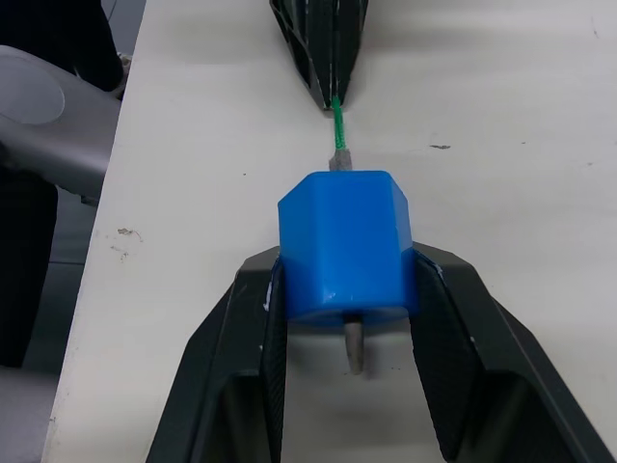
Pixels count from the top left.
**Question:** Would you mind estimating how wide the light blue plastic block at (343,221) is? Measure in meters. Format: JSON
**Answer:** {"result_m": 0.030}

